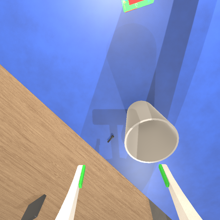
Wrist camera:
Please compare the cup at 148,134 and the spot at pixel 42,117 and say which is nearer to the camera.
the cup at 148,134
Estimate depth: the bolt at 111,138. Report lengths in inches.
14.9 inches
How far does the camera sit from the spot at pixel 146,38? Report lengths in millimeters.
292 millimeters
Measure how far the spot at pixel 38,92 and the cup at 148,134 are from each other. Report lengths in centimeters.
25.8 centimeters
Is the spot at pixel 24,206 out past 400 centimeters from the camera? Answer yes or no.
no
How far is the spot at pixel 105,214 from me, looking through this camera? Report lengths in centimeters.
193.4 centimeters
